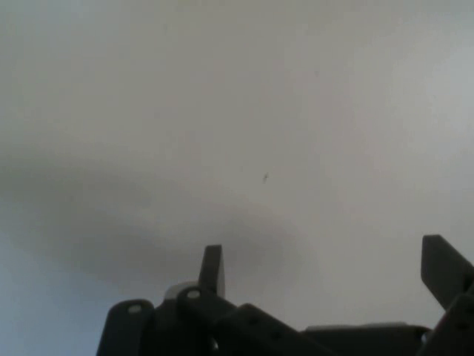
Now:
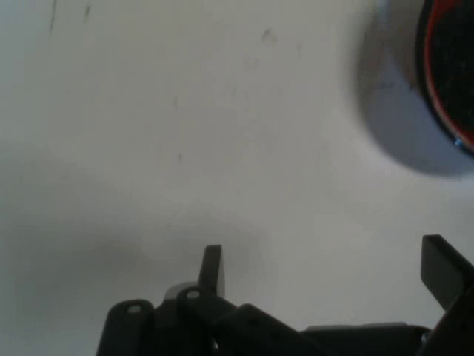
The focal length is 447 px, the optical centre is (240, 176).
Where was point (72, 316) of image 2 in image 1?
[219, 170]
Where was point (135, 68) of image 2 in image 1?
out of view
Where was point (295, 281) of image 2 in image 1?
[453, 129]
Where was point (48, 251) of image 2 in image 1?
[193, 105]
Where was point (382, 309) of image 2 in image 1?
out of view
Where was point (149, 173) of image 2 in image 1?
[292, 17]
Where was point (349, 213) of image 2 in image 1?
out of view
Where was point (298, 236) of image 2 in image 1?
[456, 79]
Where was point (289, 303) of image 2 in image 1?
[447, 154]
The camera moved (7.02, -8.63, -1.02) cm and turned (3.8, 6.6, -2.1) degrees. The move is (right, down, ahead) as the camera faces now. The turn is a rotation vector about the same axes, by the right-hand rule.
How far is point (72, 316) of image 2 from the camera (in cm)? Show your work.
In image 1: (219, 170)
Lens distortion: small
Corrected for the turn = (219, 170) rotated by (-3.8, -6.6, 2.1) degrees = (167, 198)
Shift in y = 198 − 316 = -118 px
Pixels from centre = 198 − 176 = 22 px
Depth = (focal length × move down − pixels from centre × move ahead) ÷ shift = (447 × (-8.63) − 22 × (-1.02)) ÷ (-118) = (-3857.61 − (-22.44)) ÷ (-118) = -3835.17 ÷ (-118) = 32.5 cm
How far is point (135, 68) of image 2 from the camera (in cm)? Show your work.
In image 1: out of view, so can't triangulate
Depth ≈ 32.6 cm
